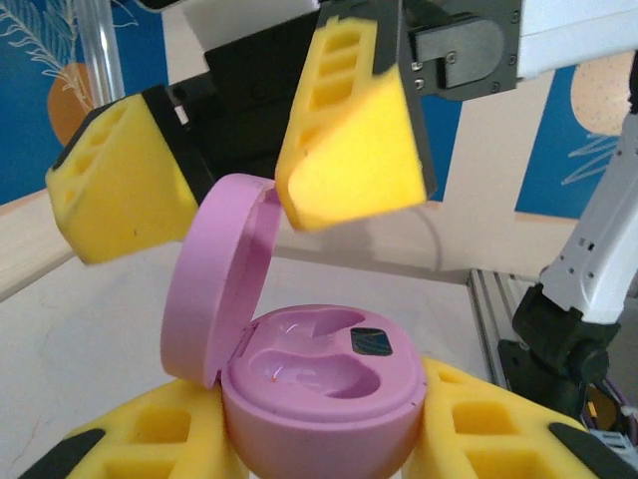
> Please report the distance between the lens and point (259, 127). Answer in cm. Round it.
16 centimetres
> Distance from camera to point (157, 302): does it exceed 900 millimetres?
no
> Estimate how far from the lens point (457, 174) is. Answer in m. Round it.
0.69 metres
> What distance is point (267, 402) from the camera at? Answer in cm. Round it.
7 centimetres
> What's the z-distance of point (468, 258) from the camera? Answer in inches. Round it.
29 inches
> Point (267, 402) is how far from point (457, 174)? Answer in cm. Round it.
68 centimetres
